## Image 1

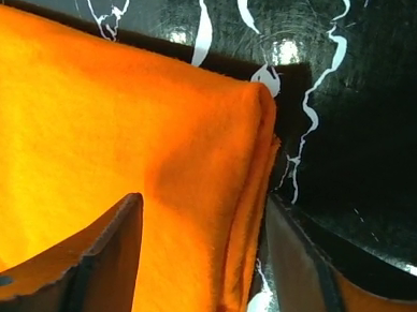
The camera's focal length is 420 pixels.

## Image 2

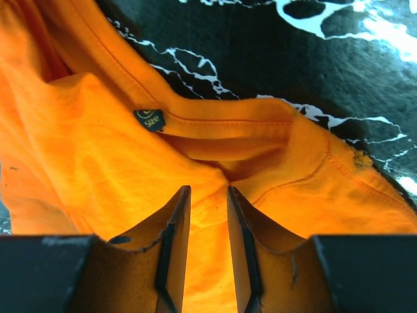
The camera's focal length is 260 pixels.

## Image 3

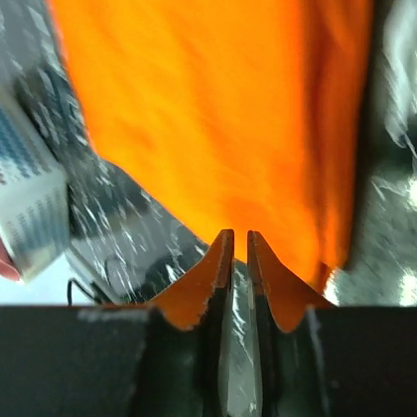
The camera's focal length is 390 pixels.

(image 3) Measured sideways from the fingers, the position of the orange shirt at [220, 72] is 0.007 m to the left.
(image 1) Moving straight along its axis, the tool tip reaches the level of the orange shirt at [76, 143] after 0.030 m.
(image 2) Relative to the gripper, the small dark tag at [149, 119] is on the left.
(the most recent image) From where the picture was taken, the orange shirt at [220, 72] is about 0.155 m away.
